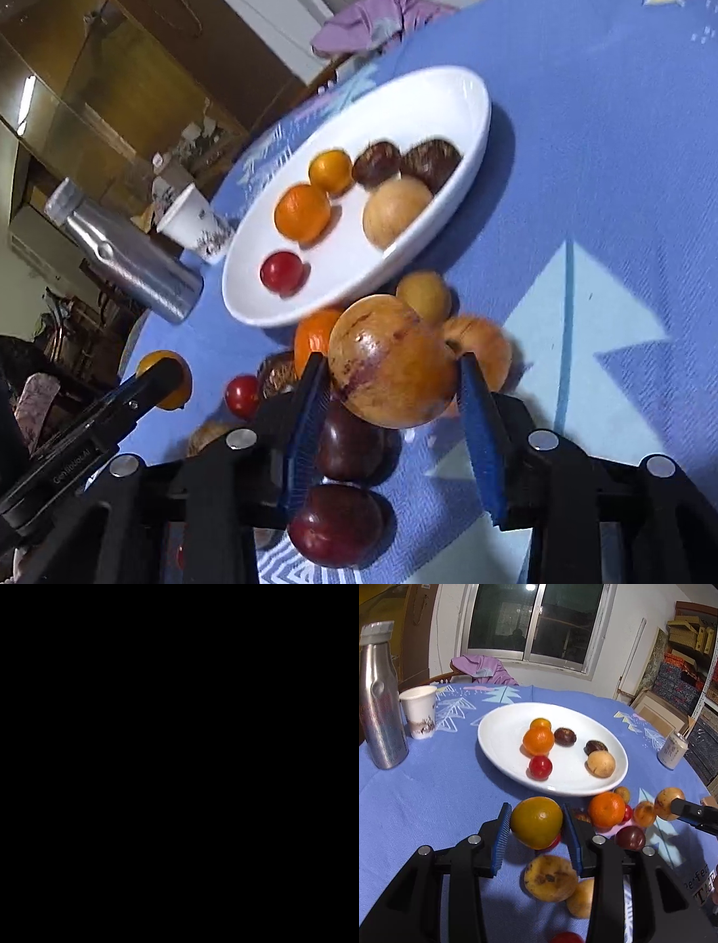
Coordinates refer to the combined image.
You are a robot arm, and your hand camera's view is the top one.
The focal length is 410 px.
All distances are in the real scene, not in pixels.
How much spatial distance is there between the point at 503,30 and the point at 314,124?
28.5 cm

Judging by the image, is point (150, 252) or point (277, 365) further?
point (150, 252)

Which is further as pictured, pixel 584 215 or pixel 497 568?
pixel 584 215

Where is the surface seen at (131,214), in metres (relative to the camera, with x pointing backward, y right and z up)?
(-1.785, -1.156, 0.368)

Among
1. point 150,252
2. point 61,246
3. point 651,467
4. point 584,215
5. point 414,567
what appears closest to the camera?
point 651,467

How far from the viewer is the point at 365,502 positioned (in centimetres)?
15.1

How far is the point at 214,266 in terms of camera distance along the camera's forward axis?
479 mm

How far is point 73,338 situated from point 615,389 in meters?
3.942

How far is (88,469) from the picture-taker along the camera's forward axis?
145 millimetres

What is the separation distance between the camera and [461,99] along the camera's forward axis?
0.265 metres

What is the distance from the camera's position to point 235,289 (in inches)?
12.39

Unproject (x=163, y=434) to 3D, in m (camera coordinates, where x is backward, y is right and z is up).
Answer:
(-0.333, -0.185, -0.136)

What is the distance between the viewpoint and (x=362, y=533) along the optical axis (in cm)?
14.2

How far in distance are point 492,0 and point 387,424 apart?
530mm

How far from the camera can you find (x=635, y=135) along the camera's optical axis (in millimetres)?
173

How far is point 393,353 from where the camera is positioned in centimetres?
11.6

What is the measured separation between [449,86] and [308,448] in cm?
28.4
